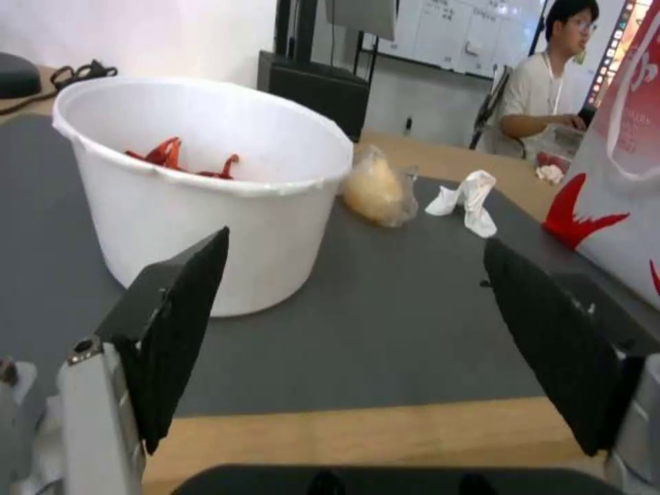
Input: Along the viewing direction, how far away is the spot at (x=595, y=151)? Round it. Answer in a sentence.
Output: Along the camera's viewing axis, the spot at (x=595, y=151) is 0.5 metres out.
Input: What's the z-distance of the spot at (x=570, y=28) from the camera? Round it. Answer in a sentence.
Output: The distance between the lens and the spot at (x=570, y=28) is 1.9 metres.
Input: What depth does the camera see the spot at (x=459, y=78) at? Round it. Answer in a sentence.
Output: Seen from the camera, the spot at (x=459, y=78) lies at a depth of 3.1 metres.
Input: Which is the closer of the two, the spot at (x=375, y=24) or the spot at (x=561, y=420)? Answer in a sentence.
Output: Comparing the spot at (x=375, y=24) and the spot at (x=561, y=420), the smaller distance from the camera belongs to the spot at (x=561, y=420).
Input: Need depth of the spot at (x=509, y=47) from the camera. Round it. Answer in a sentence.
Output: The depth at the spot at (x=509, y=47) is 3.0 metres.
